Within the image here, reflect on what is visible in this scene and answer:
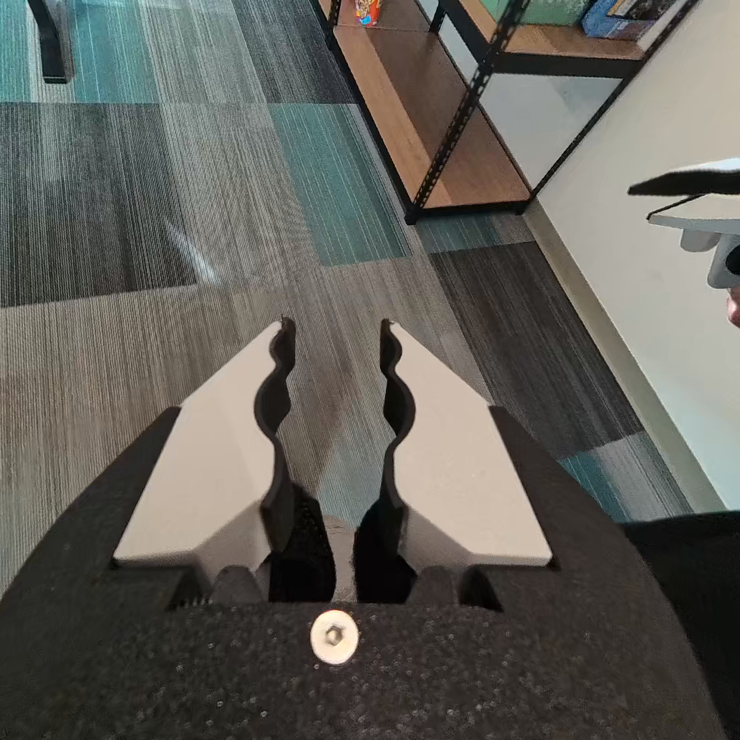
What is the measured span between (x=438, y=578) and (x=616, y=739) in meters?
0.024

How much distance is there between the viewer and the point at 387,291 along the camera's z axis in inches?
59.95

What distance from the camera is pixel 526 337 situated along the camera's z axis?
1.626 meters

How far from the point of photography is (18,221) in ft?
3.963

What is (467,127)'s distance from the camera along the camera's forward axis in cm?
192.6

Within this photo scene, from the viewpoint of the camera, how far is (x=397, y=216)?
1.699 m

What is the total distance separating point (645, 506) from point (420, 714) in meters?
1.767

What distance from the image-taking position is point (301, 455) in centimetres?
118.4

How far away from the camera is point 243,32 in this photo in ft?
6.263

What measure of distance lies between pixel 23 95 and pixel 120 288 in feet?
3.201

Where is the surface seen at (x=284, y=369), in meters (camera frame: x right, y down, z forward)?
(-0.025, 0.000, 0.108)

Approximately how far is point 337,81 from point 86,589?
2.420m

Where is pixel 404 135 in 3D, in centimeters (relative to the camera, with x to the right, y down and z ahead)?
(14.5, -107.1, 178.1)

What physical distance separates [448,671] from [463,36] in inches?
61.86

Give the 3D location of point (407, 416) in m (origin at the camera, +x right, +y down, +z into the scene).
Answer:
(0.008, 0.011, 0.097)

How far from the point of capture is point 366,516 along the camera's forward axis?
0.470 m

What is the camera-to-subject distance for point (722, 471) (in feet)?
4.632
